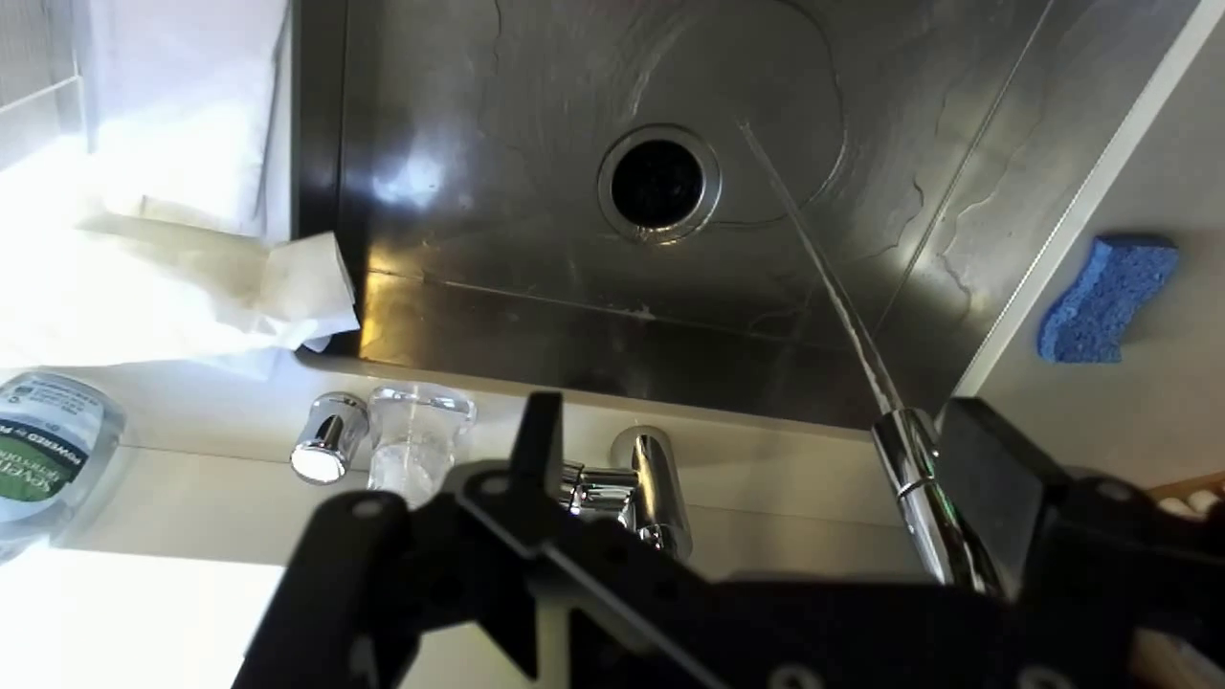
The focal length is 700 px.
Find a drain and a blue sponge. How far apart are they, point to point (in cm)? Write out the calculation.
Drain: pixel (657, 185), depth ≈ 66.1 cm
Blue sponge: pixel (1110, 299), depth ≈ 54.8 cm
Gap in the image plane ≈ 36.6 cm
Depth gap = 66.1 - 54.8 = 11.3 cm
Straight-line distance = √(gap in the image plane² + depth gap²) = √(36.6² + 11.3²) = 38.3 cm
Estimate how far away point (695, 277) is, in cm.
71.8
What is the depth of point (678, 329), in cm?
74.4
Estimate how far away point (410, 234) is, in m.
0.657
